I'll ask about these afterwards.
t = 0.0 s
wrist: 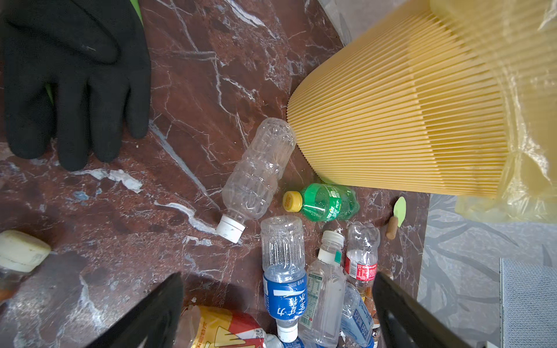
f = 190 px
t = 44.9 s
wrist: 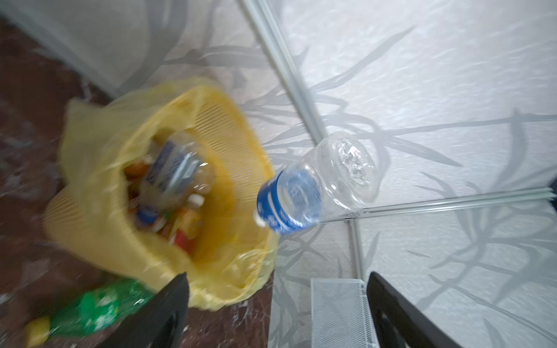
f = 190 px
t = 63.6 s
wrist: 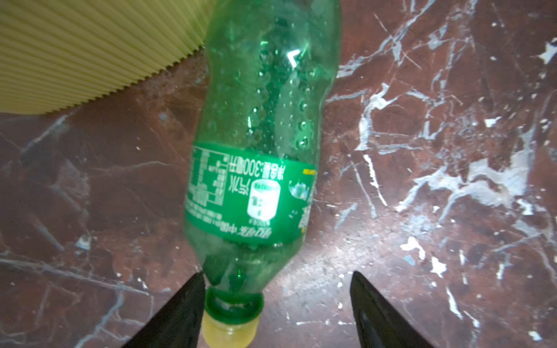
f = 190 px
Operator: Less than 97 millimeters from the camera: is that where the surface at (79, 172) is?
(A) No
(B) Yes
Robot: A
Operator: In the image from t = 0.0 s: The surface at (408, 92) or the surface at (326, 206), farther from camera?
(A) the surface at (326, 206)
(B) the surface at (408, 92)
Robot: A
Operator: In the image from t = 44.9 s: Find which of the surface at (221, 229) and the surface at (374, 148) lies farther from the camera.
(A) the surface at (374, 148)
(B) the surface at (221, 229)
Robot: A
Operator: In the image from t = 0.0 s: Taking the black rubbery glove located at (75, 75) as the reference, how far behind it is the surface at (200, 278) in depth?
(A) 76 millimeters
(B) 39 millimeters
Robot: A
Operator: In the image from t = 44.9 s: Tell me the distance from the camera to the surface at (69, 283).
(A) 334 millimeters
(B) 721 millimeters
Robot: A
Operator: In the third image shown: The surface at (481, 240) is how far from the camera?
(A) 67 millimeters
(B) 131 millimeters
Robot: B
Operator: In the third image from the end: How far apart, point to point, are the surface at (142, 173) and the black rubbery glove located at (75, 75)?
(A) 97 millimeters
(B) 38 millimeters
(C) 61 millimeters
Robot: A
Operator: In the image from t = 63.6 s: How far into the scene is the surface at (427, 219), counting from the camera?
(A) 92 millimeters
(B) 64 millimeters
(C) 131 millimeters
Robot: C
